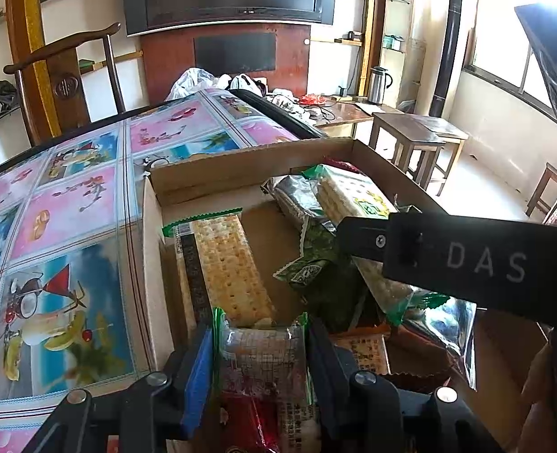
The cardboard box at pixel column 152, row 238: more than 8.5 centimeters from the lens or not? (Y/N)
Y.
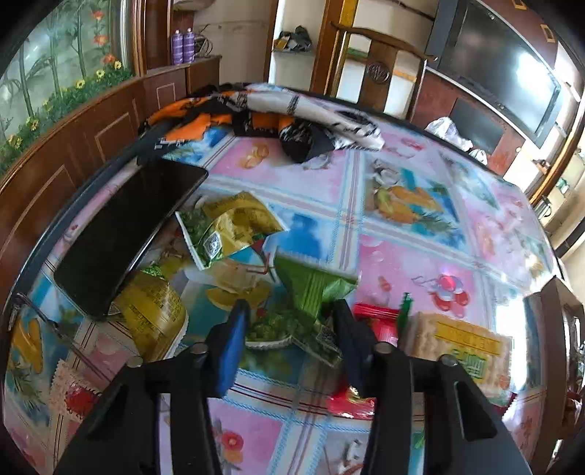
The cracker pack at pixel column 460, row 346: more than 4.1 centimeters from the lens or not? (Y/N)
Y.
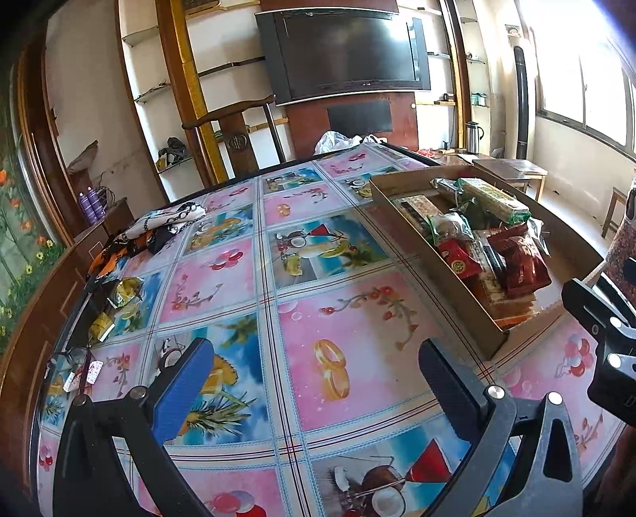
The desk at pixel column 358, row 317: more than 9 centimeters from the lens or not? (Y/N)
Y.
